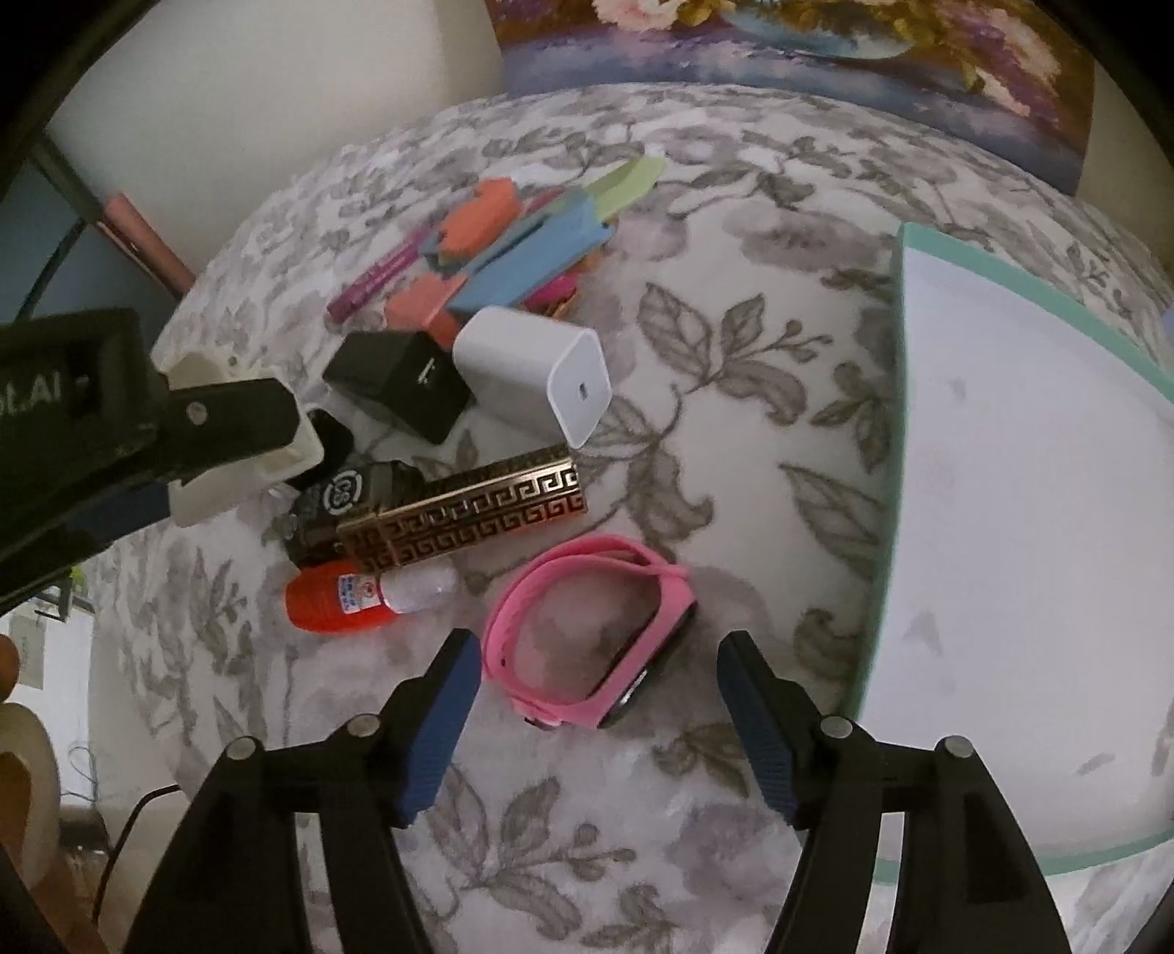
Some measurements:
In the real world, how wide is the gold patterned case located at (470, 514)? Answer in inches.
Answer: 0.9 in.
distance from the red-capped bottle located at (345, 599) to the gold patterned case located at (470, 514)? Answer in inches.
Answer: 2.3 in.
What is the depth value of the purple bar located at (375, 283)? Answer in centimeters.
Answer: 22.3 cm.
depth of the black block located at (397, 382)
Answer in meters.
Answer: 0.142 m.
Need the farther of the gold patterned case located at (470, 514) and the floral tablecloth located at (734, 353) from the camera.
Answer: The floral tablecloth.
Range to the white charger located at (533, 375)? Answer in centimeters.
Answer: 12.5 cm.
